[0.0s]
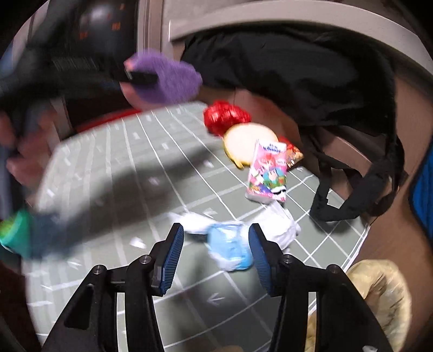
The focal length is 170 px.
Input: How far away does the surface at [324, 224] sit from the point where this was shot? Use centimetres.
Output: 20.4 cm
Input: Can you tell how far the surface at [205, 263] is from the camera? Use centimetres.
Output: 16.7 cm
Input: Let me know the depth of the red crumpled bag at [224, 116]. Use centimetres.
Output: 33.8 cm
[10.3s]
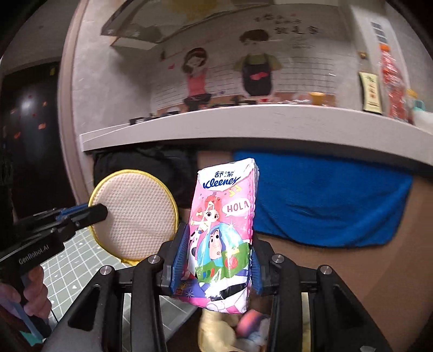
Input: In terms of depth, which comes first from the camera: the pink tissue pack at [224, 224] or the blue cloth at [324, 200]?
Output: the pink tissue pack
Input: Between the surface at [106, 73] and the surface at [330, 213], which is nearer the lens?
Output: the surface at [330, 213]
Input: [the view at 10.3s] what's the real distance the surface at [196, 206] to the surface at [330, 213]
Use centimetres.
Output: 24.7 cm
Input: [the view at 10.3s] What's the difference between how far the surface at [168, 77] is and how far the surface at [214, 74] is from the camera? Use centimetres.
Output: 15.8 cm
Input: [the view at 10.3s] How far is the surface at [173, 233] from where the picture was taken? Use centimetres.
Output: 18.2 cm
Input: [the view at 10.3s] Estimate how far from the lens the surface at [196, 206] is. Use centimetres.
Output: 11.8 cm
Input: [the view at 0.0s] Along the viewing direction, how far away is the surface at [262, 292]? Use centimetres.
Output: 14.3 cm
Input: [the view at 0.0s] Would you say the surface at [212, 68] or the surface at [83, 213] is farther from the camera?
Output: the surface at [212, 68]
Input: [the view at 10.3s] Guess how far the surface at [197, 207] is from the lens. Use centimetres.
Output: 11.7 cm
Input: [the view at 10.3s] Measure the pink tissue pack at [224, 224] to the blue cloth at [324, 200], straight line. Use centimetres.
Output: 22.5 cm
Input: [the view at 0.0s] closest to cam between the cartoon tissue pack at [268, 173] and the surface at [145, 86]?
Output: the surface at [145, 86]
